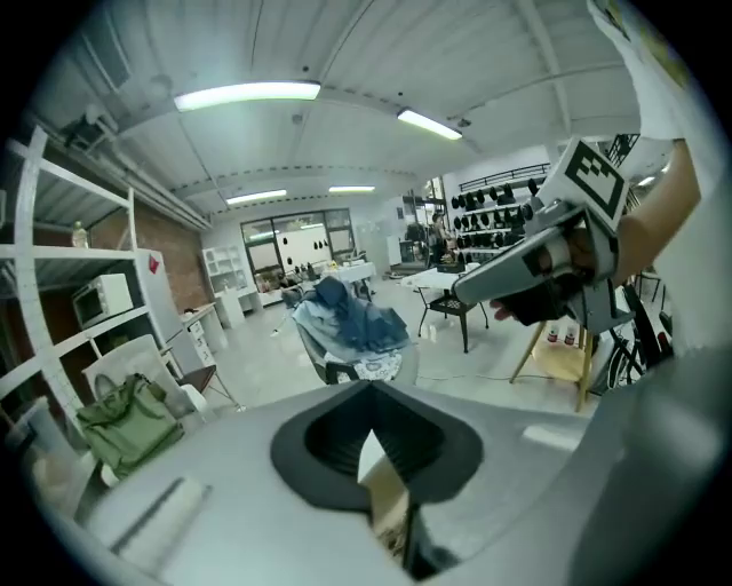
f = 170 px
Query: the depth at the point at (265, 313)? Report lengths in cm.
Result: 373.7
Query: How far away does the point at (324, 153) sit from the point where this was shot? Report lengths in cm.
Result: 249.3
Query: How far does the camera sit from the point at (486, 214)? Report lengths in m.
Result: 2.613
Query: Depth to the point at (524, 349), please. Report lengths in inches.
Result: 44.6
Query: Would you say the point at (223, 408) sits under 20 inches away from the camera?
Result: Nope
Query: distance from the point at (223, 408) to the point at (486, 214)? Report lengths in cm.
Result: 440.7
